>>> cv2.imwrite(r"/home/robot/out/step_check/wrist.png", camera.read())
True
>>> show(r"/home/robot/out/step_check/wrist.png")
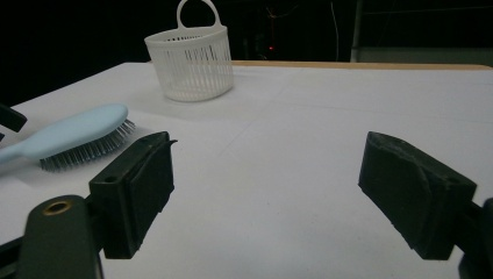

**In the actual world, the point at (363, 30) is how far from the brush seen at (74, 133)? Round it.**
165 cm.

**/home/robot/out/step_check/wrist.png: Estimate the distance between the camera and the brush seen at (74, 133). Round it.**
27 cm.

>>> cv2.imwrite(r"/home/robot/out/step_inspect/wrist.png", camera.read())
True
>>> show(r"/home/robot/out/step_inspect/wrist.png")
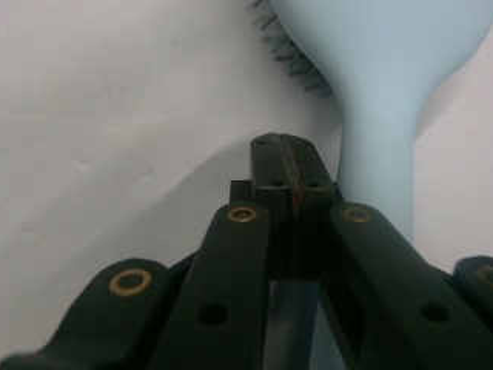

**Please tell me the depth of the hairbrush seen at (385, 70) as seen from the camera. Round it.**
8 cm.

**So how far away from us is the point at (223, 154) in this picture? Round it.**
11 cm.

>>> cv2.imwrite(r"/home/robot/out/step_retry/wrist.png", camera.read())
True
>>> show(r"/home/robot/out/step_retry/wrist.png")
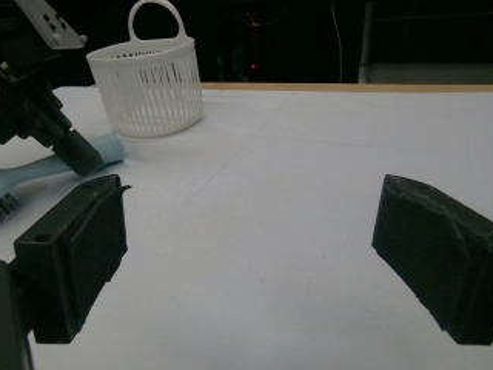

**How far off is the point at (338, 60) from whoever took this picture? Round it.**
165 cm.

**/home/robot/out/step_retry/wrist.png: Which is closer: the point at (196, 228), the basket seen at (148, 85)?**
The point at (196, 228).

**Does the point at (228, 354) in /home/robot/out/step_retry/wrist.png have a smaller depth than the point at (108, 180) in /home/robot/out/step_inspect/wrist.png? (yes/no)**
No.

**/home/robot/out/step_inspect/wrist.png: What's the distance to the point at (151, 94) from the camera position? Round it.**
11 cm.

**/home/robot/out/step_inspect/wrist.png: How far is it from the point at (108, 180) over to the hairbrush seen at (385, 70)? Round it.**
8 cm.

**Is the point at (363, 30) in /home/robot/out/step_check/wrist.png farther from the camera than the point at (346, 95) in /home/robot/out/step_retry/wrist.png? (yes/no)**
Yes.

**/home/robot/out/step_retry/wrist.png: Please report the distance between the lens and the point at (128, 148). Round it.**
37 cm.

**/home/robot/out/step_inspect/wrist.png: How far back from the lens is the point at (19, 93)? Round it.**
10 cm.

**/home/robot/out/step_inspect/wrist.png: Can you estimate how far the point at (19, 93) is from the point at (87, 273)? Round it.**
6 cm.

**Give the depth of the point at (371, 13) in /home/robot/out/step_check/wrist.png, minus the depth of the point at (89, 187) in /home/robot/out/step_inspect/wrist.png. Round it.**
134 cm.

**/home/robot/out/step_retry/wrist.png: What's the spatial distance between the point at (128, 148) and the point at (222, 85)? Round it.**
26 cm.

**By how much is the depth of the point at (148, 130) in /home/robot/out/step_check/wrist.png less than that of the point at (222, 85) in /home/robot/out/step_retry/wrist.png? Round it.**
25 cm.

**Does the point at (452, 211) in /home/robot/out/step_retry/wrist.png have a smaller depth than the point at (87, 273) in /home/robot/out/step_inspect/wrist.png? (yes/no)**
Yes.

